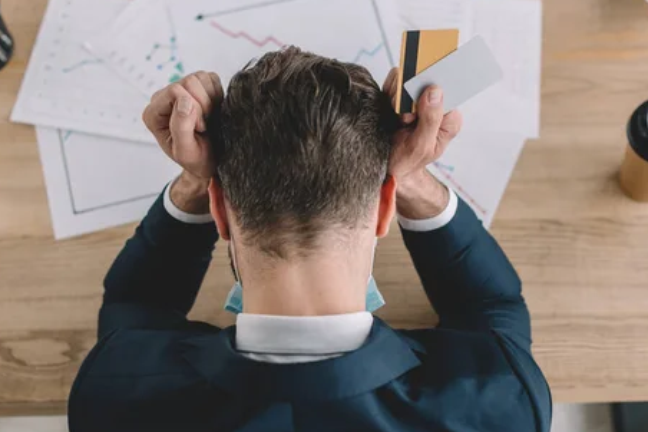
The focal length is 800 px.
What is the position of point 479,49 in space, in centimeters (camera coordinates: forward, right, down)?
(74, 14, -15)

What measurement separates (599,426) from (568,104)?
79 cm

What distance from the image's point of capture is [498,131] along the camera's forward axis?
103 cm

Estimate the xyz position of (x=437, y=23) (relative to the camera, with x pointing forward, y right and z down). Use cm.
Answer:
(109, 15, -26)

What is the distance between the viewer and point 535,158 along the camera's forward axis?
3.32ft

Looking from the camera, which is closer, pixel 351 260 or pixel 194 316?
pixel 351 260

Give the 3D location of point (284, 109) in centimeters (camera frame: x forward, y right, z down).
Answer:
(70, -3, -9)

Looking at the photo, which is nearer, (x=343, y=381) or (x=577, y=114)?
(x=343, y=381)

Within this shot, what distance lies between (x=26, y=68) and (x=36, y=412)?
45 cm

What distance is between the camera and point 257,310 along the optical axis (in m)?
0.72

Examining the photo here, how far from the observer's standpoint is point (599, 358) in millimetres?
915

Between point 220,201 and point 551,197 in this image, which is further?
point 551,197

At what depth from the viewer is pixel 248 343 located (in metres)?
0.70

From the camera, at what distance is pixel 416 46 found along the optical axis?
0.74 meters

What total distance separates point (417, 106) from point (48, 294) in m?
0.49

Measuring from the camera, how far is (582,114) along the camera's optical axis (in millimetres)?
1040

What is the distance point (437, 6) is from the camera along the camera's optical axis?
110cm

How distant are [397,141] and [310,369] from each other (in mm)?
257

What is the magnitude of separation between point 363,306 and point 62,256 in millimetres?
418

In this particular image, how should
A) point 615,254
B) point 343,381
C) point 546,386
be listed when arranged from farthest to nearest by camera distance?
point 615,254
point 546,386
point 343,381

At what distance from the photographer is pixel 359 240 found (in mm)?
722

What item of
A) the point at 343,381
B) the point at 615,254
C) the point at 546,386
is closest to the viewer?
the point at 343,381

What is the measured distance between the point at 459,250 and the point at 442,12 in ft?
1.21
